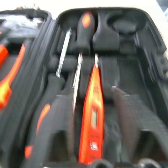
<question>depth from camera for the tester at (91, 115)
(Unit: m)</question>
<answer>0.113 m</answer>
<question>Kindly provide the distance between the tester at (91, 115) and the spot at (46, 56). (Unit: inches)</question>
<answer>3.8 in</answer>
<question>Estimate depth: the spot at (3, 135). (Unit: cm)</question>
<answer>11.0 cm</answer>
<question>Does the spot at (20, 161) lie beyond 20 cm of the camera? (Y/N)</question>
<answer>N</answer>
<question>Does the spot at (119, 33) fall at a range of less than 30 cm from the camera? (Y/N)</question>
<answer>Y</answer>
